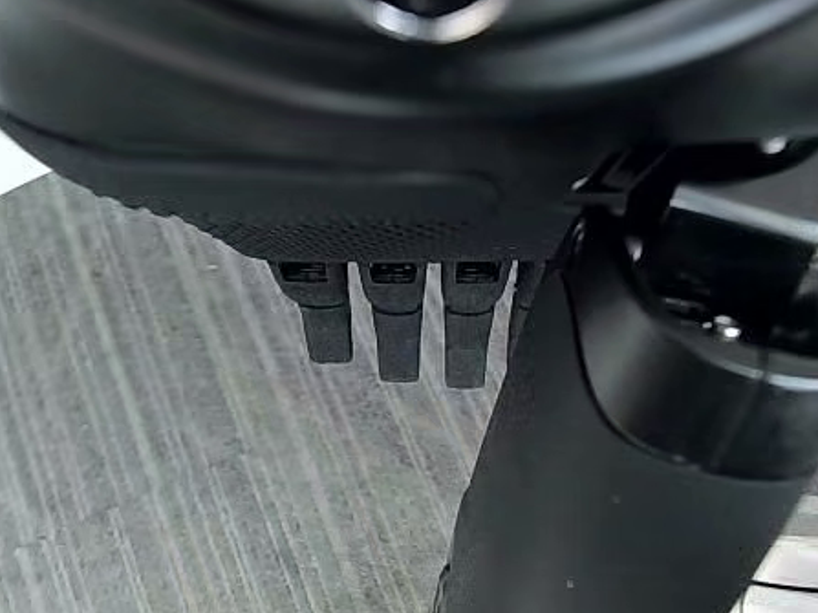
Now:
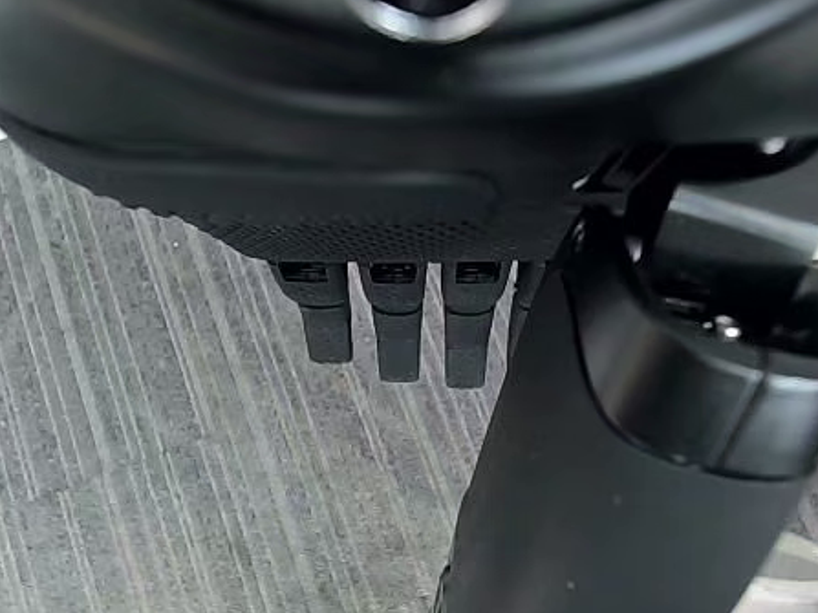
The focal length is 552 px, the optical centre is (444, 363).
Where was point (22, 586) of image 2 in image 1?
[76, 603]
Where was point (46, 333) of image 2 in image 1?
[91, 358]
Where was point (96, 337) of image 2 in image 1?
[139, 359]
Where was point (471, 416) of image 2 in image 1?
hidden
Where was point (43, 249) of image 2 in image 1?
[84, 279]
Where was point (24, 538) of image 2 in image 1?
[77, 557]
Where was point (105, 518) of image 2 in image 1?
[155, 534]
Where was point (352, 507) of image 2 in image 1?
[393, 512]
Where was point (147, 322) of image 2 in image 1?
[188, 343]
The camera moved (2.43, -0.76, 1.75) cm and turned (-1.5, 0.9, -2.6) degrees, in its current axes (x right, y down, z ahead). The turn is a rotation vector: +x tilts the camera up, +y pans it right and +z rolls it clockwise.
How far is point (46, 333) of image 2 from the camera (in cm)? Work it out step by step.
Same point in image 1: (91, 358)
Lens distortion: small
Without the rotation = (91, 358) rotated by (1.5, -0.9, 2.6) degrees = (79, 327)
Disparity in x = 79 - 46 = 33 px
Pixels from centre = 79 - 444 = -365 px
Depth = (focal length * move right - pixels from centre * move ahead) / disparity = (552 * 2.43 - (-365) * 1.75) / 33 = (1341.36 - (-638.75)) / 33 = 1980.11 / 33 = 60.0 cm
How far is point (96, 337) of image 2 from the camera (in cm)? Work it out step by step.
Same point in image 1: (139, 359)
Lens distortion: small
Without the rotation = (139, 359) rotated by (1.5, -0.9, 2.6) degrees = (128, 330)
Disparity in x = 128 - 96 = 32 px
Pixels from centre = 128 - 444 = -316 px
Depth = (focal length * move right - pixels from centre * move ahead) / disparity = (552 * 2.43 - (-316) * 1.75) / 32 = (1341.36 - (-553)) / 32 = 1894.36 / 32 = 59.2 cm
